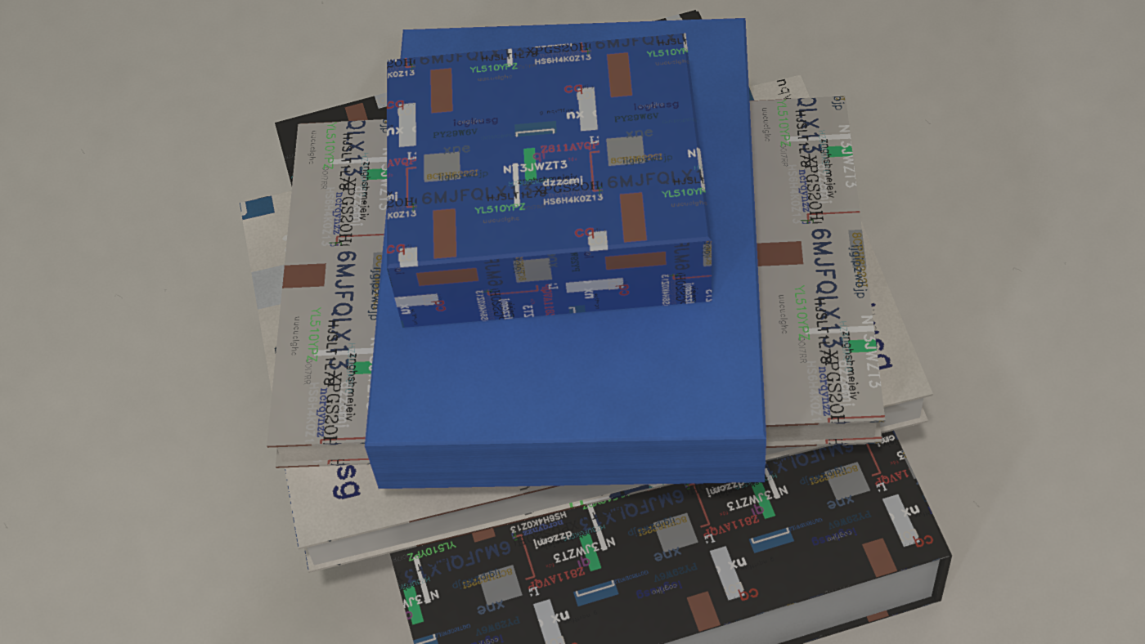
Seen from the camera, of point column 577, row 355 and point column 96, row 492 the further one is point column 96, row 492.
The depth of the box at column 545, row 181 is 49.4 cm.
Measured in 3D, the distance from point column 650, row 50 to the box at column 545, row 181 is 5.5 cm.
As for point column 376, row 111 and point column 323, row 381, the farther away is point column 376, row 111.
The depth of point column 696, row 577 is 51.9 cm.
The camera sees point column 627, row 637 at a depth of 51.0 cm.
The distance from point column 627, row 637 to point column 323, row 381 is 11.6 cm.
